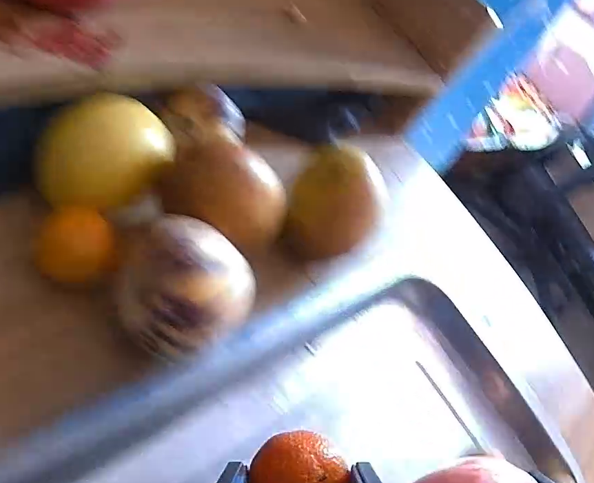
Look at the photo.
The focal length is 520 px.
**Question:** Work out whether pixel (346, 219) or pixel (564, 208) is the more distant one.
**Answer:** pixel (564, 208)

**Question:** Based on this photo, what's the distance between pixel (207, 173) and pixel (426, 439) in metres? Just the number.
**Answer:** 0.166

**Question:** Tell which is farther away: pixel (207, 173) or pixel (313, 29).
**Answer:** pixel (313, 29)

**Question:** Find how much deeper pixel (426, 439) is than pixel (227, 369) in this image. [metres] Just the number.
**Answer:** 0.037

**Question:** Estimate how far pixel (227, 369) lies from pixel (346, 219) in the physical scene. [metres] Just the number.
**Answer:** 0.100

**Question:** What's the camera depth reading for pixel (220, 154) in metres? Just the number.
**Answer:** 0.214

